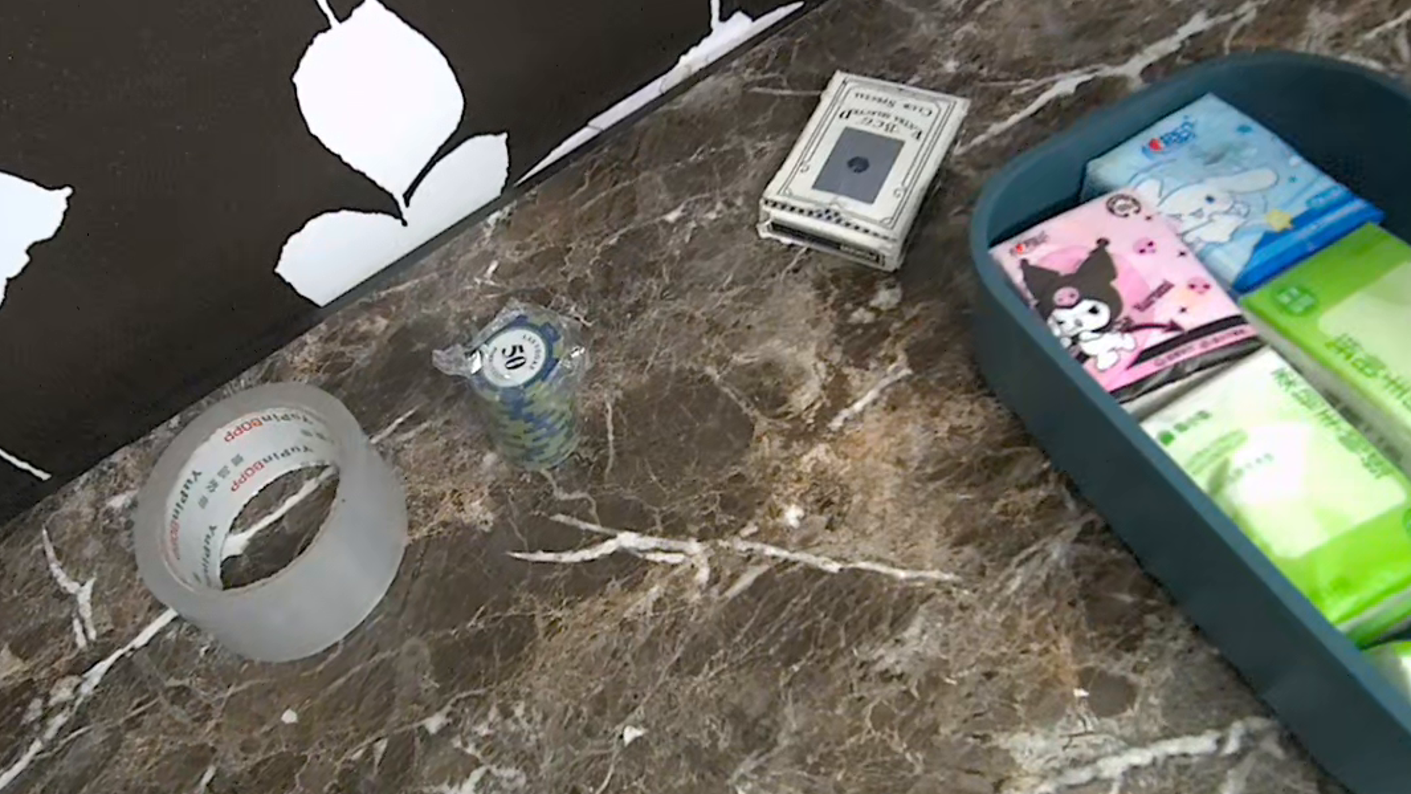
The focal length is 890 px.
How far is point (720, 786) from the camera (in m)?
0.306
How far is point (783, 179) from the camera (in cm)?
41.1
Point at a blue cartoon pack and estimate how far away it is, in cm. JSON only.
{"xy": [1259, 208], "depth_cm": 30.2}
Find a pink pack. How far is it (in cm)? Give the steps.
Location: (1136, 308)
Endpoints: (1062, 212), (1189, 378)
Size in pixels = sqrt((1189 - 1062)^2 + (378 - 212)^2) = 209 px
Real size: about 7.1 cm
Distance from the camera = focal length * real size / size in pixels = 890 * 7.1 / 209 = 30.2 cm
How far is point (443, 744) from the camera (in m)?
0.332
